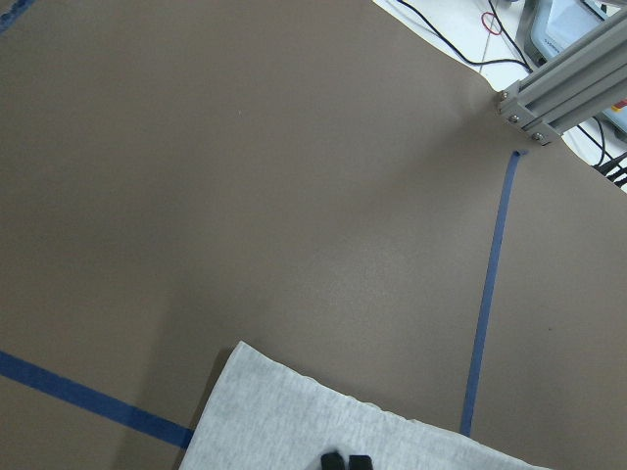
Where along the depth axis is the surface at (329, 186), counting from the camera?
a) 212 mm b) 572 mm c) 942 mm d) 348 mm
d
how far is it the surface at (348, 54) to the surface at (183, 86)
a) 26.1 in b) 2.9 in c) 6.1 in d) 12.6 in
c
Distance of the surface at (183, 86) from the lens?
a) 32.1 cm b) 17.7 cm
a
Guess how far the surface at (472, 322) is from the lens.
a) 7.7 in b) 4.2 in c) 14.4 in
c
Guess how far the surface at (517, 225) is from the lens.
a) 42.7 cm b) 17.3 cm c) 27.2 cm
a
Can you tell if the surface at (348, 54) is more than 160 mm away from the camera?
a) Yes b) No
a
